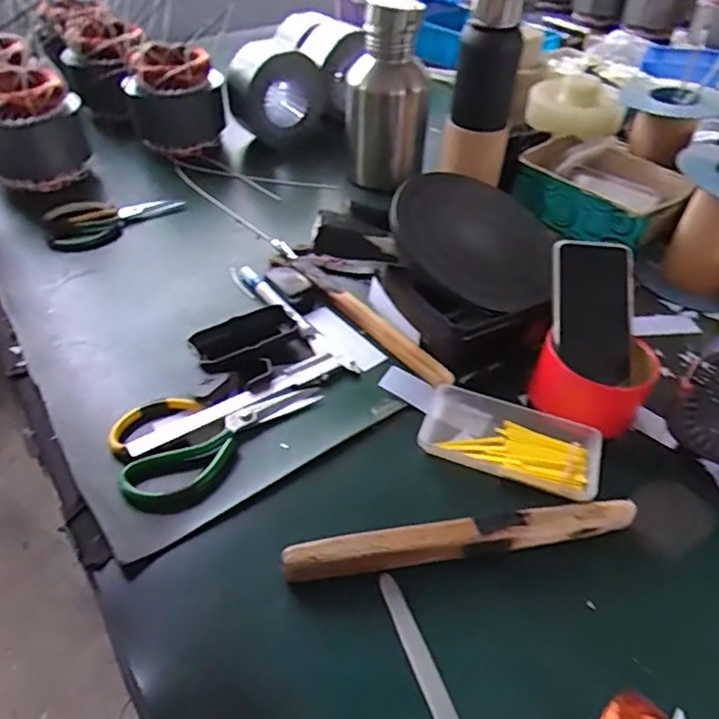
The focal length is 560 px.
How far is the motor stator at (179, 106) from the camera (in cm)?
93.0
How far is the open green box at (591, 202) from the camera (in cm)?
80.6
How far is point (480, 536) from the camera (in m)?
0.425
